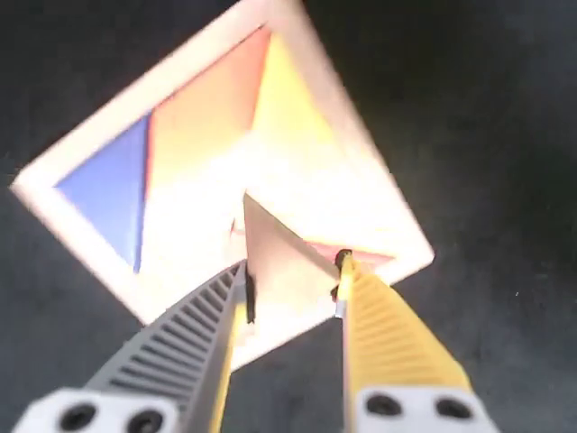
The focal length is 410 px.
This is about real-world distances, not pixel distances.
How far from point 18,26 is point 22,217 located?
0.073 meters

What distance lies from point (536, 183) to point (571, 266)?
4.4 centimetres

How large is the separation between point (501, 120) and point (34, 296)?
20.3 centimetres

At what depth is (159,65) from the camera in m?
0.137

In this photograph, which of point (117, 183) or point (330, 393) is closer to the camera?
point (117, 183)

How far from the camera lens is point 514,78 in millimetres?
142

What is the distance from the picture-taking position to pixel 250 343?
186 millimetres

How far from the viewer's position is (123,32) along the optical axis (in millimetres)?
138

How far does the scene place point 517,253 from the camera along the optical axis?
6.68 inches

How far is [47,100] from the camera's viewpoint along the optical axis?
14.8cm

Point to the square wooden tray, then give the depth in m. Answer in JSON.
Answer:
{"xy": [91, 242], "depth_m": 0.164}

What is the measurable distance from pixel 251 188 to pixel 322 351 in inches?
3.44

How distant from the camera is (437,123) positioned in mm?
148

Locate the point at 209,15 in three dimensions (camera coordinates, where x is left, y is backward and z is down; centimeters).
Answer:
(2.3, -13.5, -6.4)

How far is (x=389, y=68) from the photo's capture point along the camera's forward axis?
5.56 inches

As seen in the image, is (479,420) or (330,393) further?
(330,393)

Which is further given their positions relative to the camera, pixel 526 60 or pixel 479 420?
pixel 526 60

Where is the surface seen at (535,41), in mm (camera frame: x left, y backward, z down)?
(-86, -137, -57)
